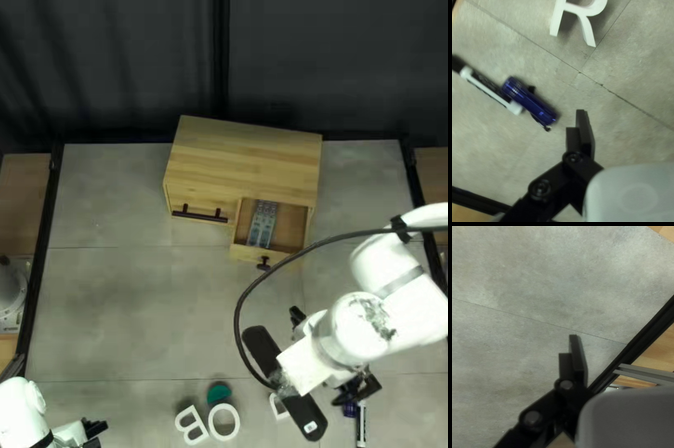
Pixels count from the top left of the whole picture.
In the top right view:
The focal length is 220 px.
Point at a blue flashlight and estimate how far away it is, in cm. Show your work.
Position in the image: (527, 100)
Edge pixels: (505, 82), (552, 122)
Span in the image = √((552 - 505)² + (122 - 82)²) = 62 px
True span ≈ 8.8 cm
Distance = focal length × true span / span in the image = 220 × 8.8 / 62 = 31.2 cm
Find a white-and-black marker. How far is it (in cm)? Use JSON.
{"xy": [488, 88], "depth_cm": 30.1}
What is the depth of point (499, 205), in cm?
43.2
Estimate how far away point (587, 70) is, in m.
0.310
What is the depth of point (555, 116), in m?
0.324
